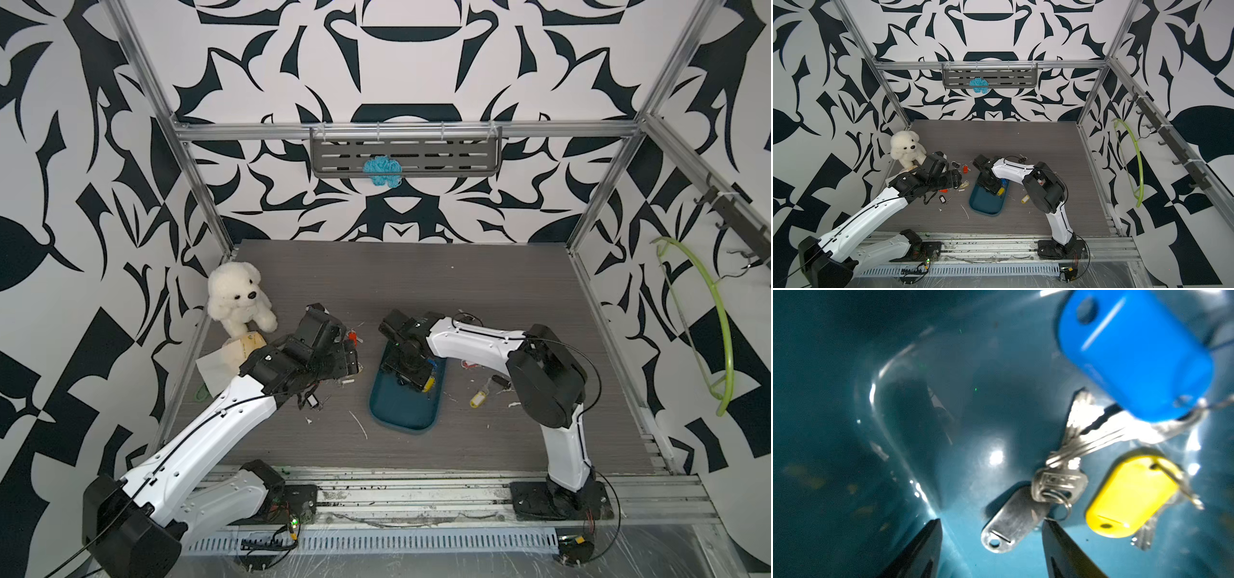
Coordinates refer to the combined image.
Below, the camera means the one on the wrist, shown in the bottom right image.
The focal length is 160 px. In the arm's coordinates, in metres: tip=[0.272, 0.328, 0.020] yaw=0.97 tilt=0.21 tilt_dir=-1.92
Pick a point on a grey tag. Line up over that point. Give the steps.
Grey tag: pixel (1010, 522)
Spot straight below the gripper: (998, 523)
Error right in the picture ≈ 0.006 m
Error up in the picture ≈ 0.003 m
Picture right, in the arm's axes = (cos(yaw), sin(yaw)) = (cos(0.97), sin(0.97)) = (0.565, 0.825)
Picture up, in the arm's axes = (-sin(yaw), cos(yaw)) = (-0.825, 0.565)
Move = error right * picture right + error up * picture up = 0.006 * (0.565, 0.825) + 0.003 * (-0.825, 0.565) = (0.001, 0.007) m
Target = tip + move = (0.272, 0.328) + (0.001, 0.007) = (0.273, 0.335) m
Length of the move = sqrt(0.001^2 + 0.007^2) = 0.007 m
Lined up before the move (within 0.02 m)? 0.007 < 0.02, so yes
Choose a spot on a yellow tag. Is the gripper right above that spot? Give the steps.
Yellow tag: pixel (1130, 496)
Spot straight below the gripper: (998, 523)
Error right in the picture ≈ 0.060 m
Error up in the picture ≈ 0.033 m
Picture right, in the arm's axes = (cos(yaw), sin(yaw)) = (cos(0.97), sin(0.97)) = (0.565, 0.825)
Picture up, in the arm's axes = (-sin(yaw), cos(yaw)) = (-0.825, 0.565)
Move = error right * picture right + error up * picture up = 0.060 * (0.565, 0.825) + 0.033 * (-0.825, 0.565) = (0.007, 0.068) m
Target = tip + move = (0.272, 0.328) + (0.007, 0.068) = (0.279, 0.396) m
Length of the move = sqrt(0.007^2 + 0.068^2) = 0.068 m
Lined up (within 0.02 m)? 0.068 >= 0.02, so no
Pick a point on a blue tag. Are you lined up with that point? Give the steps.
Blue tag: pixel (1135, 353)
Spot straight below the gripper: (998, 523)
Error right in the picture ≈ 0.041 m
Error up in the picture ≈ 0.087 m
Picture right, in the arm's axes = (cos(yaw), sin(yaw)) = (cos(0.97), sin(0.97)) = (0.565, 0.825)
Picture up, in the arm's axes = (-sin(yaw), cos(yaw)) = (-0.825, 0.565)
Move = error right * picture right + error up * picture up = 0.041 * (0.565, 0.825) + 0.087 * (-0.825, 0.565) = (-0.049, 0.083) m
Target = tip + move = (0.272, 0.328) + (-0.049, 0.083) = (0.223, 0.411) m
Length of the move = sqrt((-0.049)^2 + 0.083^2) = 0.096 m
Lined up (within 0.02 m)? 0.096 >= 0.02, so no
